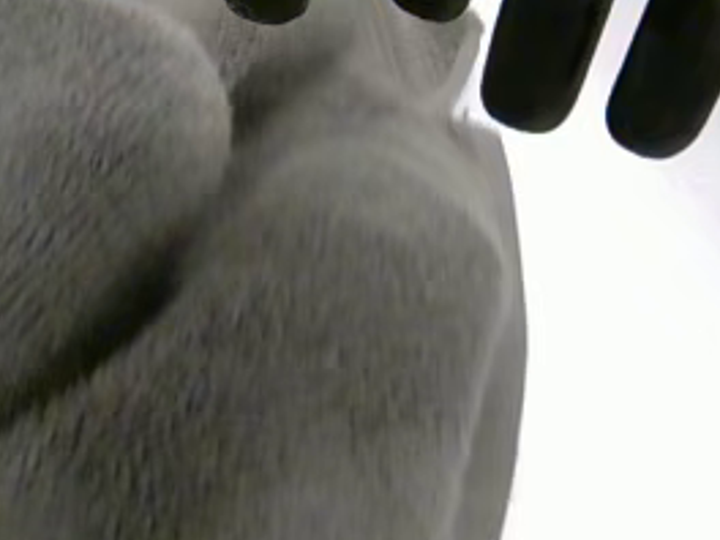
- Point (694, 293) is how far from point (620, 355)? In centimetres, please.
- ~8.4 cm
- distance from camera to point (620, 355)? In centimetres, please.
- ~44.5 cm
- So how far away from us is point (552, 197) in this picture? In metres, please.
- ~0.482 m
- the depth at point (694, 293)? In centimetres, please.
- ~51.0 cm
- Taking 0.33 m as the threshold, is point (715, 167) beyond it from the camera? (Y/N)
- Y
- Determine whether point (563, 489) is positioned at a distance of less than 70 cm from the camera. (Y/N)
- Y
